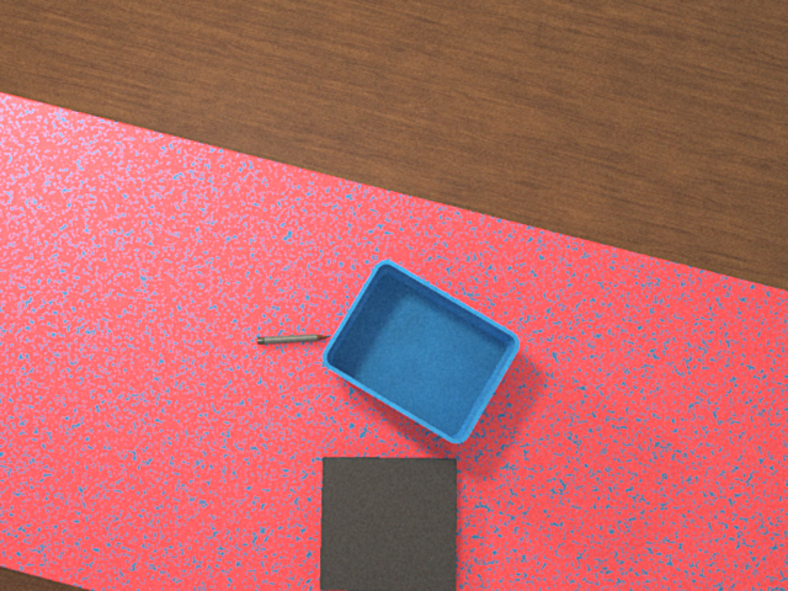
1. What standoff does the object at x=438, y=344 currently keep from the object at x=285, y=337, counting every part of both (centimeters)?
1 cm
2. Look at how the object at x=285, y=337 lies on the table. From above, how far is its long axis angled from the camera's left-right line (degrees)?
3 deg
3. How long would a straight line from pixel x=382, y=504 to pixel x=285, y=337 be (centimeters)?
24 cm
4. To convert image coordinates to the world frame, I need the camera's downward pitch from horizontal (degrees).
84 deg
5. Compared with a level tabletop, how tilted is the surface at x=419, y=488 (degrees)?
0 deg
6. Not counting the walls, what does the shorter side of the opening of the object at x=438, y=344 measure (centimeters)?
13 cm
